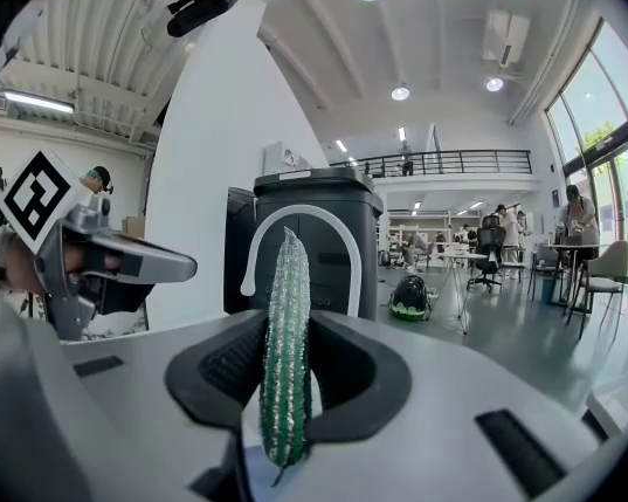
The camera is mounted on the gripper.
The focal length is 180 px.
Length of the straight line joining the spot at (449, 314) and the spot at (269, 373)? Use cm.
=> 233.6 cm or so.
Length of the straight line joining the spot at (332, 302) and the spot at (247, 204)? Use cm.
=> 76.7 cm or so.
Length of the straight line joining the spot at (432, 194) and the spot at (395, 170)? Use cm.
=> 138.1 cm or so.
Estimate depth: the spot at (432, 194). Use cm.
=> Looks like 485.3 cm.
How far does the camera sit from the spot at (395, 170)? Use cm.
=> Maybe 507.2 cm.
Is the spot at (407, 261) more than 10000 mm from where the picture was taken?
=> No.
